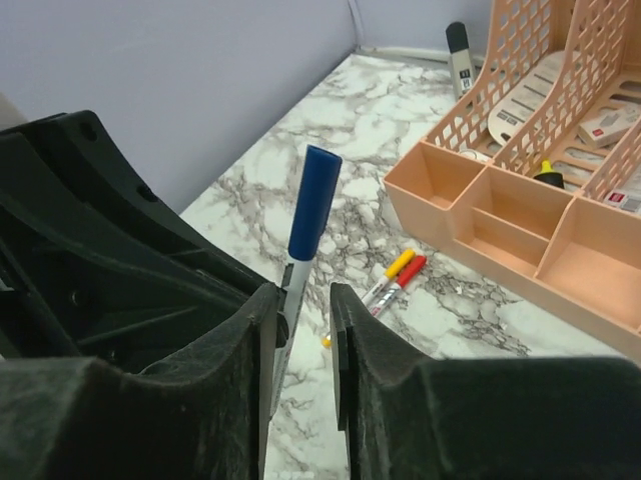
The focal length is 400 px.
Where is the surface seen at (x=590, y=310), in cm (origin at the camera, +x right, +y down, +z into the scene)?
(20.8, 5.3, 30.3)

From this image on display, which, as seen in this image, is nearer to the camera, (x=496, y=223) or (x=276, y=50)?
(x=496, y=223)

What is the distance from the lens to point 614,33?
0.41m

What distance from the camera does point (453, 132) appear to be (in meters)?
0.44

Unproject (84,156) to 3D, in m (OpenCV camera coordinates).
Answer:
(-0.092, -0.033, 0.150)

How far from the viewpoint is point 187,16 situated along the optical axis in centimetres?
57.6

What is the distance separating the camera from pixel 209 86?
0.64m

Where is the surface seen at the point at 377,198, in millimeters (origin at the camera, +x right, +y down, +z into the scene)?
(71, -57, 515)

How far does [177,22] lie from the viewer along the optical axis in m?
0.57

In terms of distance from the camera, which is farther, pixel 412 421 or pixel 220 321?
pixel 220 321

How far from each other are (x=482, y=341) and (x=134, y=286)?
315 millimetres

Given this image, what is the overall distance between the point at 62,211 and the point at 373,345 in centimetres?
11.5

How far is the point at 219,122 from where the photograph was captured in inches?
26.74

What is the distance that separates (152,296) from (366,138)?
494mm

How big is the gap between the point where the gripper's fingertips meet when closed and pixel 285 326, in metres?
0.02

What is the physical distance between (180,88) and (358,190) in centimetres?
32.9

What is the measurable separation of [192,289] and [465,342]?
0.973ft

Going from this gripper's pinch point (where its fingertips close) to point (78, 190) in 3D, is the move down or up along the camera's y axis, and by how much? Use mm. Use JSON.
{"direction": "up", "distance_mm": 39}

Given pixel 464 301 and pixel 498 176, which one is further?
pixel 464 301

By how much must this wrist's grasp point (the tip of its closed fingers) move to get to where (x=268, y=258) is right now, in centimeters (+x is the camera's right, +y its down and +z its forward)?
(-6.4, 0.4, 37.5)

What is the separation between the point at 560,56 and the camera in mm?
482

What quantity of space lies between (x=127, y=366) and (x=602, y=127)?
49.1 cm

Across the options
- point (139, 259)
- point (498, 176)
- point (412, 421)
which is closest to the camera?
point (412, 421)

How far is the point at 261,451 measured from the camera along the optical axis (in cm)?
10.6

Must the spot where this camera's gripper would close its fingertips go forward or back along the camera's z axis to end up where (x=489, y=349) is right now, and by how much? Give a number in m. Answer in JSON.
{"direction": "forward", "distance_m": 0.206}

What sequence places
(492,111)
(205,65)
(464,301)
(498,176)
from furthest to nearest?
(205,65), (492,111), (464,301), (498,176)

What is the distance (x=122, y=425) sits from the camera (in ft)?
0.13
